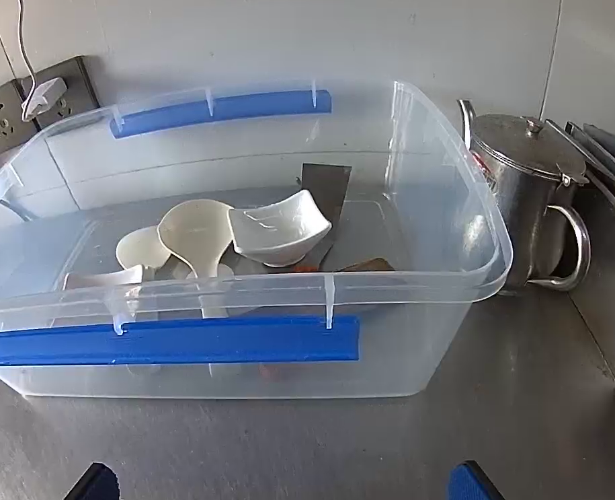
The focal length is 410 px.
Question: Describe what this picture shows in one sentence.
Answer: A clear plastic bin with blue latches sits on a metal counter, holding white spoons, a small white dish and a few other utensils, with a metal pitcher to its right and a wall outlet at the left.

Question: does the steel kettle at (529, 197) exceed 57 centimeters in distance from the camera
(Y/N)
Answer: N.

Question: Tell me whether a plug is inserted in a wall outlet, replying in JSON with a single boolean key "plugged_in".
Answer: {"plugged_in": true}

